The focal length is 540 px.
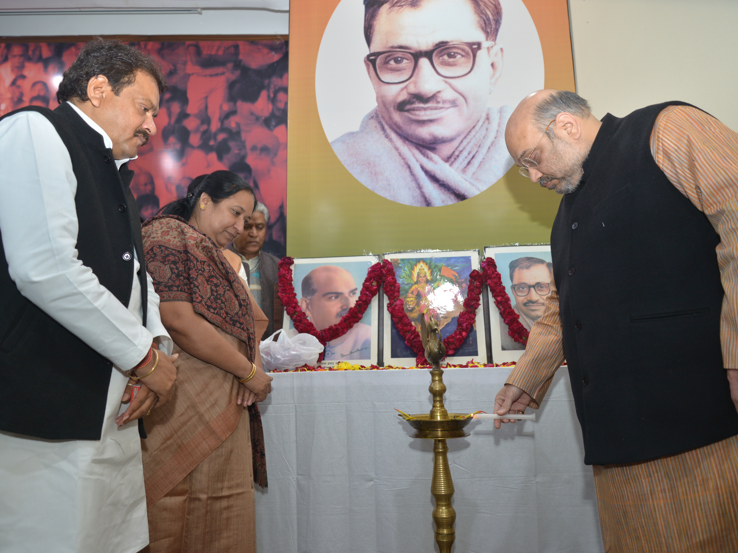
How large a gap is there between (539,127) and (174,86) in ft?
10.7

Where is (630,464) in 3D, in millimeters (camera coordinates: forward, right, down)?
(1613, 774, 555)

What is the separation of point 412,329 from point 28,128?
2.17 metres

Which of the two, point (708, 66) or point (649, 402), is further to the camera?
point (708, 66)

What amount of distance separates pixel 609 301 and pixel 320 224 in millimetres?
2306

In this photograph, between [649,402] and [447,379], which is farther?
[447,379]

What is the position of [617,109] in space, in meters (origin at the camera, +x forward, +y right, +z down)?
(3.59, 1.64, -1.10)

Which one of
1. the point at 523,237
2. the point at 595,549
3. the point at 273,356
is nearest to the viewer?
the point at 595,549

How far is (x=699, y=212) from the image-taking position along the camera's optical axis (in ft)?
5.16

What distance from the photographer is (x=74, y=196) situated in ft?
4.70

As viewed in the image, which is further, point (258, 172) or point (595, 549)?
point (258, 172)

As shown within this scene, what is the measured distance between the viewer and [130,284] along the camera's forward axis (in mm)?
1583

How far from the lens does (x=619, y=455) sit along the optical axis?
62.4 inches

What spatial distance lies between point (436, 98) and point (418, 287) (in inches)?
53.6

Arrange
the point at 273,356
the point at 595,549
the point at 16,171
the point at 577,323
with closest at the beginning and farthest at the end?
the point at 16,171 < the point at 577,323 < the point at 595,549 < the point at 273,356

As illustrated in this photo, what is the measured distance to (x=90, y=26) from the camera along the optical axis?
4439mm

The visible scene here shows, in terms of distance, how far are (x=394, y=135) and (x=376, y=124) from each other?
156mm

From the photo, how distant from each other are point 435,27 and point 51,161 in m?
3.07

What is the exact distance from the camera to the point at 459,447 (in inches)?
102

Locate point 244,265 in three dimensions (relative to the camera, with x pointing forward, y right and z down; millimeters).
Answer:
(3631, -835, -71)

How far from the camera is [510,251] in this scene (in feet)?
10.9

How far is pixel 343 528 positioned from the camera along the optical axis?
2.56 metres

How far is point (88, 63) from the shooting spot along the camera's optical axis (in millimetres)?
1710
